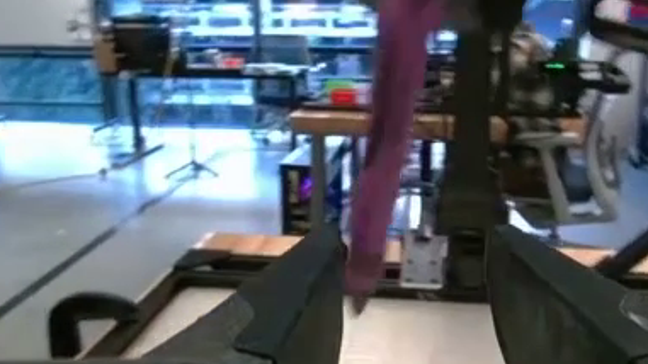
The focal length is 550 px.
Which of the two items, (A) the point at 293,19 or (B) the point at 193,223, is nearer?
(B) the point at 193,223

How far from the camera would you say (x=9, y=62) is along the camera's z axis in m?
4.350

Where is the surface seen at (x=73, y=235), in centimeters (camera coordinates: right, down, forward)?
(-131.6, 27.9, 302.0)

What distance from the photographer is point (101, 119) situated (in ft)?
14.397

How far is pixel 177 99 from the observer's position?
4.243 meters

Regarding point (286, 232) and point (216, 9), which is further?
point (216, 9)

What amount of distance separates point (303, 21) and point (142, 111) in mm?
1410

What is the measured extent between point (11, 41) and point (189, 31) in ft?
4.651

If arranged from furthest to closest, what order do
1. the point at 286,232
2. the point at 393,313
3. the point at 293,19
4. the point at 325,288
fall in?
the point at 293,19 > the point at 286,232 > the point at 393,313 > the point at 325,288

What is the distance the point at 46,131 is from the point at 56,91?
1.106 ft

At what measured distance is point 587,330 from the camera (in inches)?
2.57

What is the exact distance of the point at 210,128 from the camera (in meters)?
4.294

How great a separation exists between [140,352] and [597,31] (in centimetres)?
55.3

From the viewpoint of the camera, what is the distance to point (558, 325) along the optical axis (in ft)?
0.240

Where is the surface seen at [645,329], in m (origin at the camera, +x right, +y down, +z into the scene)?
(0.038, 0.017, 0.063)

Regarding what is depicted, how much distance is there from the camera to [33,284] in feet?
7.993

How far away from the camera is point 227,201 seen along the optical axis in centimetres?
358.1
